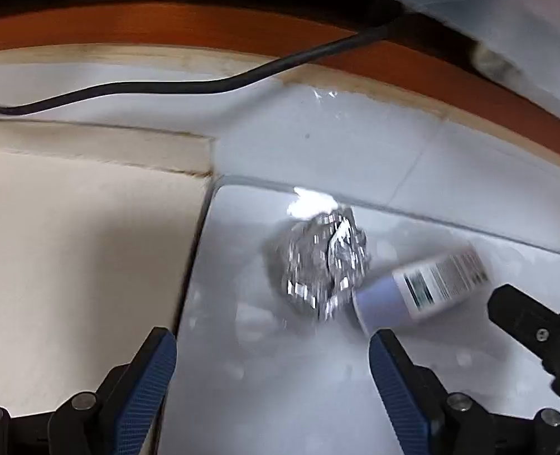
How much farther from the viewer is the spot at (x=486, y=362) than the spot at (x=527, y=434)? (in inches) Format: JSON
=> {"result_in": 8.7}
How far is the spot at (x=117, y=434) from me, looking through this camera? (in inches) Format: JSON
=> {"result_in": 2.7}
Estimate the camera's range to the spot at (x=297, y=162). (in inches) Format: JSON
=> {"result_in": 10.7}
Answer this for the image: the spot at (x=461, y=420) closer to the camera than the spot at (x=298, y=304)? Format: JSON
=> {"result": true}
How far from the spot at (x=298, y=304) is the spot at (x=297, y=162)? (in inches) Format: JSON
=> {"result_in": 4.5}
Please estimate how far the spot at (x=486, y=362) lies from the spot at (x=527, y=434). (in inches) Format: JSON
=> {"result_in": 10.8}
